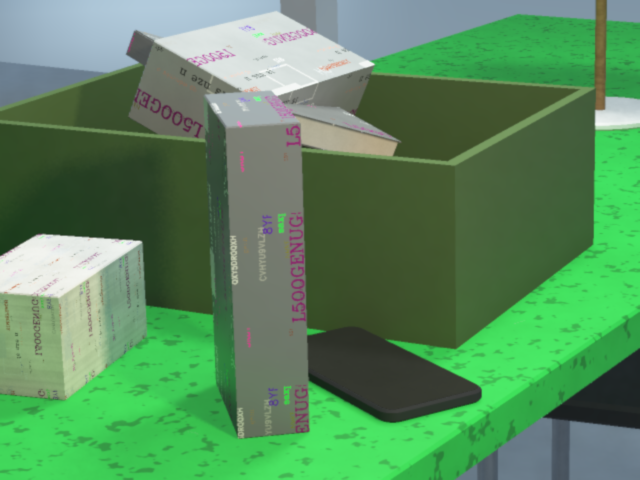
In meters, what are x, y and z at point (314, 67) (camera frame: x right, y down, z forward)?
(-0.004, -0.126, 1.360)

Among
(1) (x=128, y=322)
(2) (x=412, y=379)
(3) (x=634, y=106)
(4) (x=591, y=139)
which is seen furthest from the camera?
(3) (x=634, y=106)

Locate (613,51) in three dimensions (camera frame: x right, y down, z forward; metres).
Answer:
(0.343, -0.220, 2.178)

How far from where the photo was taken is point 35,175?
1303 mm

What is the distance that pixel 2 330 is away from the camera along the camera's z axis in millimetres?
1112

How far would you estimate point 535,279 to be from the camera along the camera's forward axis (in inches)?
51.16

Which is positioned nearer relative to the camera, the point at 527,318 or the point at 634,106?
the point at 527,318

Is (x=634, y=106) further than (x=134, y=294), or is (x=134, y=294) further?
(x=634, y=106)

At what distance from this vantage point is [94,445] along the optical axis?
1.04 m

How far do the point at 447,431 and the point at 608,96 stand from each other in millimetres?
945

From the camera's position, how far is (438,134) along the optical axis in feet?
4.70

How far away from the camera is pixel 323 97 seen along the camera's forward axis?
1358 millimetres

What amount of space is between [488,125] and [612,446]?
85.25 inches

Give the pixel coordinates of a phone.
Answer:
[384, 376]

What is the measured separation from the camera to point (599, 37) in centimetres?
180.8

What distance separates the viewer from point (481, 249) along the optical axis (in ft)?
3.95

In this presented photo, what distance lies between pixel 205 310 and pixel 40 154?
16.2cm

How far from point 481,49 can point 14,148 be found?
39.65 inches
